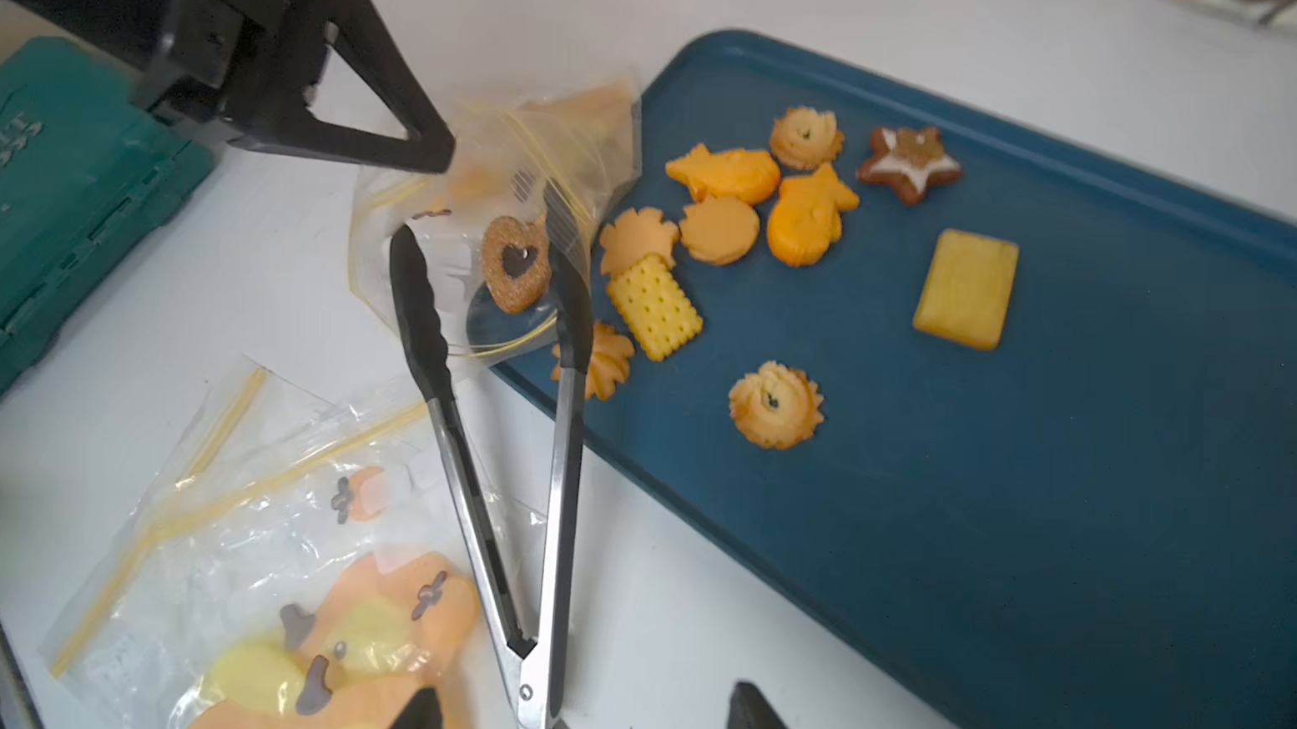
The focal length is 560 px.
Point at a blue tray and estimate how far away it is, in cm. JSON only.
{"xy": [1066, 520], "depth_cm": 24.0}
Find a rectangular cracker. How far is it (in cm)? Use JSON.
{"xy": [659, 314], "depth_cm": 29.8}
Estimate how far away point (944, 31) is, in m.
0.363
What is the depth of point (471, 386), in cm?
32.0
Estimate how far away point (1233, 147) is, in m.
0.299
